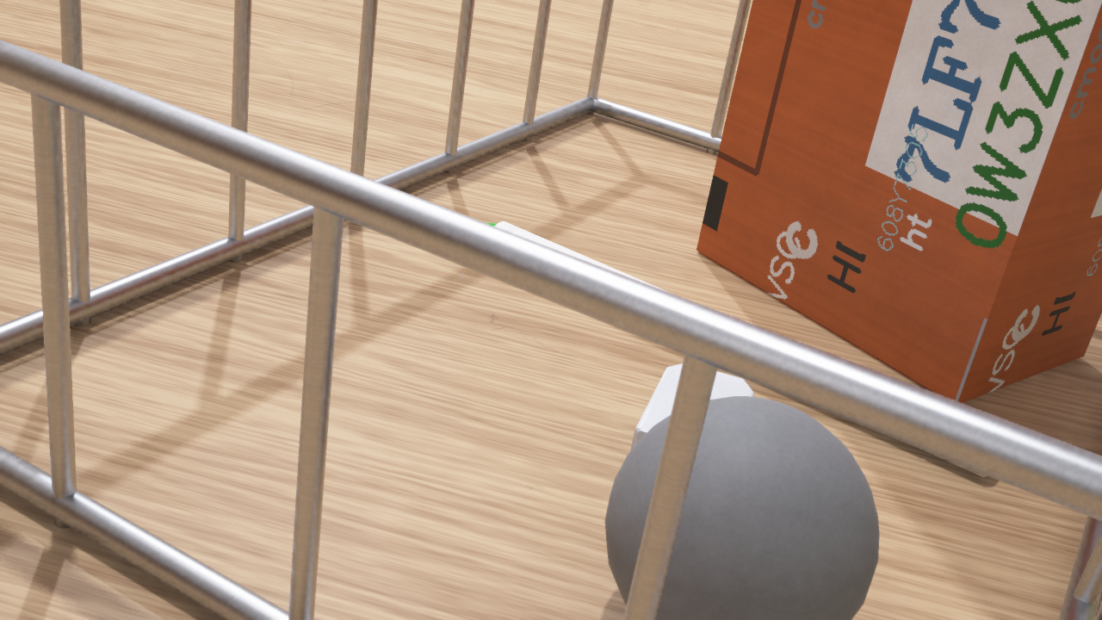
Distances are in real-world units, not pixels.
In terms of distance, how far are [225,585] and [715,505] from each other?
0.248 feet

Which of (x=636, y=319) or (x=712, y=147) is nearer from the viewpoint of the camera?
(x=636, y=319)

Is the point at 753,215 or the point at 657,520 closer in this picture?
the point at 657,520

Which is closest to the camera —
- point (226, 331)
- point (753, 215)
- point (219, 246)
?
point (226, 331)

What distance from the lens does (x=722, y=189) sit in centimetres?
32.6

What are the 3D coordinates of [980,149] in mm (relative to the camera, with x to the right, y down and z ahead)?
(96, -36, 262)

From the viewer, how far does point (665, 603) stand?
0.17 m

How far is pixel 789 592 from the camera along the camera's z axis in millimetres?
167

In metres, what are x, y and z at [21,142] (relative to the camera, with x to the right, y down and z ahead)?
(-0.151, -0.048, 0.337)

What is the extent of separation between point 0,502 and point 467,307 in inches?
4.70

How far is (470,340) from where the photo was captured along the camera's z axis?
0.27 metres

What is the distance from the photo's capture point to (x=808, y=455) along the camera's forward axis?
6.80 inches

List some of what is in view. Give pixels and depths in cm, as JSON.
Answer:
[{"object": "ball", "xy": [753, 519], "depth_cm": 16.6}]

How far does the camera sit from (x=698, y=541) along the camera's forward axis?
168 mm

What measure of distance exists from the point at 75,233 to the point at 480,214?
0.410 feet

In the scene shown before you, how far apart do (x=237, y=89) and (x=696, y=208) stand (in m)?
0.15

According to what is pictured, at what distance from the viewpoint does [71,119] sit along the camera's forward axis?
9.12 inches

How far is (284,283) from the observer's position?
0.933 feet
